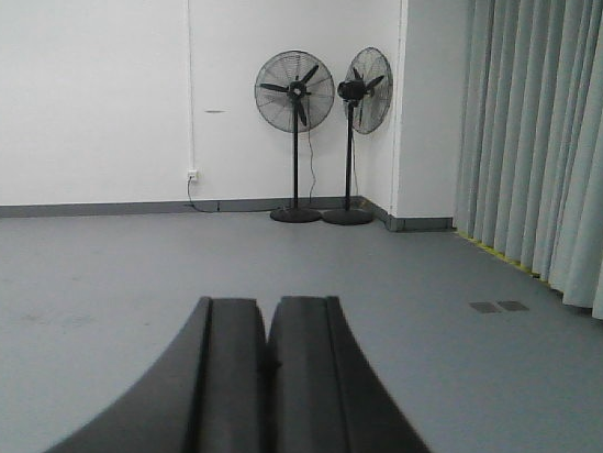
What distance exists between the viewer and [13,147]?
3.96m

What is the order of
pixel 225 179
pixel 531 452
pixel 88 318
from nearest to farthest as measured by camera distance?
pixel 531 452, pixel 88 318, pixel 225 179

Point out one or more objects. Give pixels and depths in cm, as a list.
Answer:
- grey floor (65, 275): 287.1 cm

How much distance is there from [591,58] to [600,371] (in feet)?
4.30

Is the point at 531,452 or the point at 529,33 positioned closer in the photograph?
the point at 531,452

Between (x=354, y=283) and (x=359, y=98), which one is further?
(x=359, y=98)

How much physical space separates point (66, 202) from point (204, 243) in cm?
138.7

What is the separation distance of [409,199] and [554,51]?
4.408 feet

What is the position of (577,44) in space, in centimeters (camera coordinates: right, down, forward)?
(124.3, -82.5, 251.8)

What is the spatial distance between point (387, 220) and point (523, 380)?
203.0 cm

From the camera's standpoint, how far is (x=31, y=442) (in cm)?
155.9

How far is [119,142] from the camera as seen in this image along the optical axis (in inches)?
159.71

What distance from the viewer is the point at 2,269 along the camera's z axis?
2.96 m

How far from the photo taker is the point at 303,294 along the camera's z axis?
8.202ft

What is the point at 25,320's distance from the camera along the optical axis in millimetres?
2337

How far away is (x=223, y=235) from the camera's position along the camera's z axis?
3.62 metres

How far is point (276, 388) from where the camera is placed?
0.292ft

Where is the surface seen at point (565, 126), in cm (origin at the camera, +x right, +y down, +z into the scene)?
(122.5, -46.7, 261.4)
